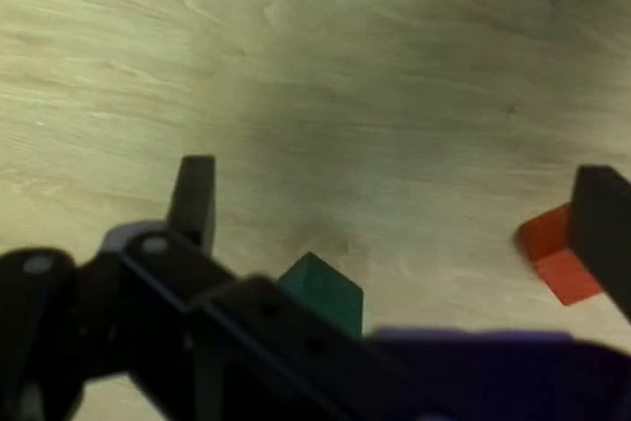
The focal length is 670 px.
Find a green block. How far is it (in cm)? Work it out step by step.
Position in the image: (330, 294)
Edges: (290, 267), (362, 318)
Apparent size = √((362 − 290)² + (318 − 267)²) = 88 px
True size ≈ 6.0 cm
Depth = focal length × true size / apparent size = 670 × 6.0 / 88 = 45.7 cm
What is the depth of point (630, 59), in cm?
36.7
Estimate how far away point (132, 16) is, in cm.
40.9
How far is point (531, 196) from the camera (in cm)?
40.8
